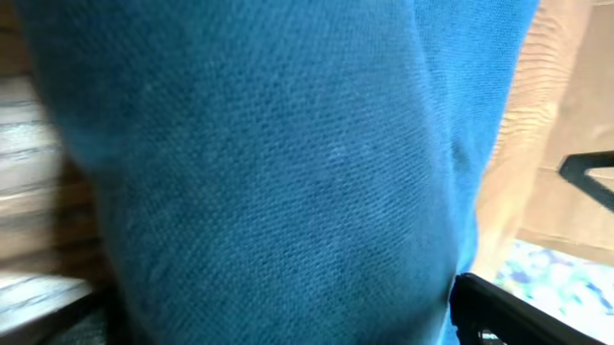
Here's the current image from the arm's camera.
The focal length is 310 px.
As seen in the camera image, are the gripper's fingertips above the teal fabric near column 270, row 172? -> no
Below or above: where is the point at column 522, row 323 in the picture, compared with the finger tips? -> below
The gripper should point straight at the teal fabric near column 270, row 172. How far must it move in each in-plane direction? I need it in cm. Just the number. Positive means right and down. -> -0.7, -4.3
